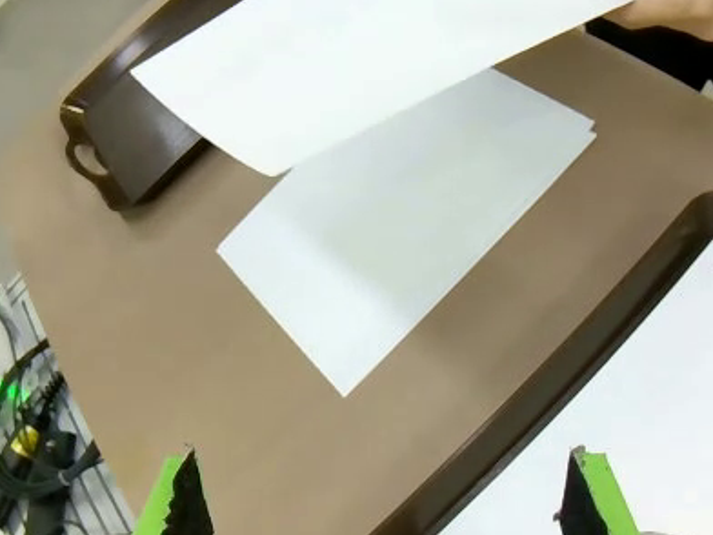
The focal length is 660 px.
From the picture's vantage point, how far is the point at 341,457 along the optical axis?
477 mm

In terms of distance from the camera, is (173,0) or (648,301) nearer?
(648,301)

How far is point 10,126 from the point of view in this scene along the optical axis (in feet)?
8.814

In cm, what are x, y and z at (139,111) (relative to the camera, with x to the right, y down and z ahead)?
(-27.0, -19.2, 76.9)

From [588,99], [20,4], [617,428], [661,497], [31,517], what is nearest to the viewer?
[661,497]

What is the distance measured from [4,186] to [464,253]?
2.250 feet

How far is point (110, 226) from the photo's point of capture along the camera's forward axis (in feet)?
2.304

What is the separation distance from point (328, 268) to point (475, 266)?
128 mm

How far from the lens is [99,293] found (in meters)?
0.660

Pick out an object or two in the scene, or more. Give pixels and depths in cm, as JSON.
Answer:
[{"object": "table", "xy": [160, 337], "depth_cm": 59.9}]

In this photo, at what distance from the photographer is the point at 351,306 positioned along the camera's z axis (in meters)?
0.531

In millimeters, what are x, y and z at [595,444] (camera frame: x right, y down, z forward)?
(157, 117, 402)

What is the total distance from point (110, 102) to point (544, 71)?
554mm

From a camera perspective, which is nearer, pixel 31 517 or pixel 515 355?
pixel 515 355

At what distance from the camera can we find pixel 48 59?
282.8cm

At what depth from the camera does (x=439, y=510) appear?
422 millimetres

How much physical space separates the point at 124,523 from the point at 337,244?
16.39 inches

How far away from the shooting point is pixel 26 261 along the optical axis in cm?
74.5
